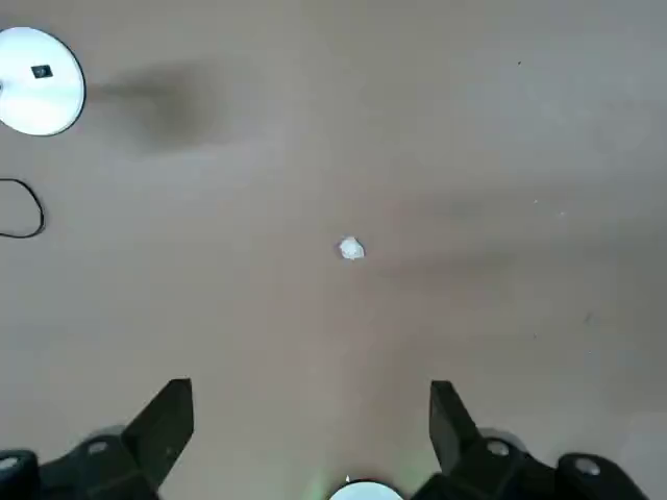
(1) How far is it, along the gripper's heading, from the fingertips to the small crumb at [352, 248], in centimeters? A rough figure will do.
Solution: 45cm.
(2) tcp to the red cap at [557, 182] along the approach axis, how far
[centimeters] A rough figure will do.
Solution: Red cap not visible.
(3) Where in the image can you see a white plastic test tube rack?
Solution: Not in this picture.
